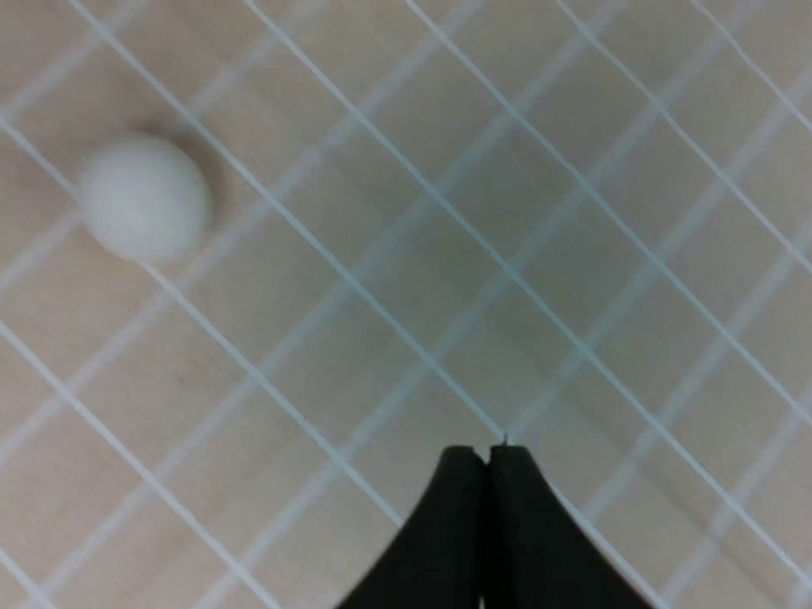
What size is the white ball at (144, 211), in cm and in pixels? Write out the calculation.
True span ≈ 4.2 cm
Opposite edges: (144, 134), (144, 261)
Span in pixels = 261 - 134 = 127 px
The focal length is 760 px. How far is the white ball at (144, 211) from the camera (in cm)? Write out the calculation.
Distance from the camera = focal length * true span / span in pixels = 760 * 4.2 / 127 = 25.1 cm
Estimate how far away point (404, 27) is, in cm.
30.3
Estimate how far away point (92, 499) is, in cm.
25.4
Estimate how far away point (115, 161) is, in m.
0.244
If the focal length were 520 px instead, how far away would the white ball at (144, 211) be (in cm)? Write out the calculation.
Distance from the camera = focal length * true span / span in pixels = 520 * 4.2 / 127 = 17.2 cm
